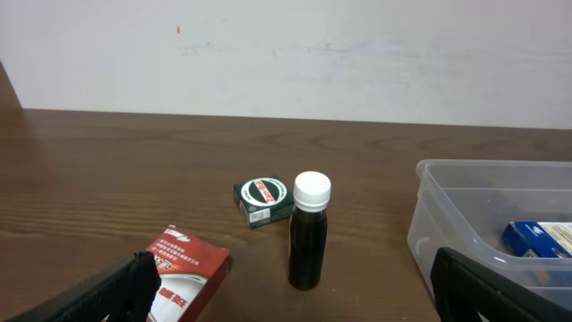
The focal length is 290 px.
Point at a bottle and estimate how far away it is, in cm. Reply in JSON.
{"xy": [313, 186], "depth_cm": 22.9}
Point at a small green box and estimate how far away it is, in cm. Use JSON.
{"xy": [263, 197], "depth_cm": 34.9}
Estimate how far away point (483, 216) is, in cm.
31.8
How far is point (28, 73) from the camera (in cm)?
57.7
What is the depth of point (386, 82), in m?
0.578
